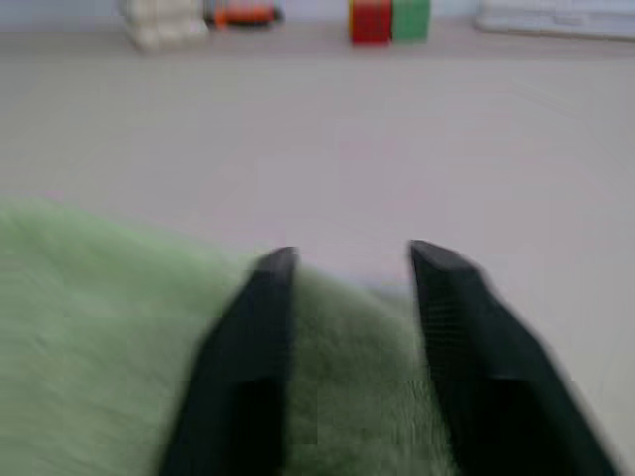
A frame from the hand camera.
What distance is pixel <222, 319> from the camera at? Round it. 7 cm
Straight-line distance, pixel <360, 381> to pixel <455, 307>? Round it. 3 cm
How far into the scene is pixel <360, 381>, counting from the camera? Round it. 9 cm
